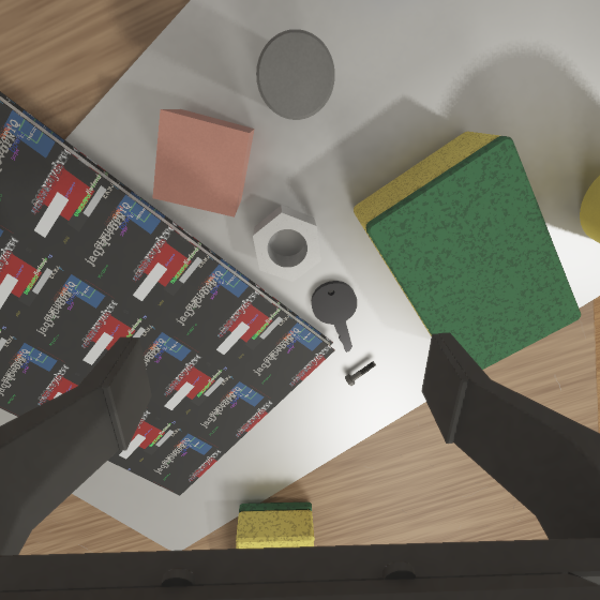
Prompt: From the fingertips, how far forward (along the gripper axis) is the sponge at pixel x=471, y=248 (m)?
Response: 0.061 m.

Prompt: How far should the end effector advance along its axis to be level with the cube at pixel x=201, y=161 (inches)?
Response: 2.5 in.

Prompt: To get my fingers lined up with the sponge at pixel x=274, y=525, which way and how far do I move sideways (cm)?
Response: 1.2 cm to the left.

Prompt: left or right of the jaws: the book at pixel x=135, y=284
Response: Left.

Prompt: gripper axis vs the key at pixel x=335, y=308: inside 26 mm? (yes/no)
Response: No.

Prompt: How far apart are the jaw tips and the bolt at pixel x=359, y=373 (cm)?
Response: 12.9 cm.

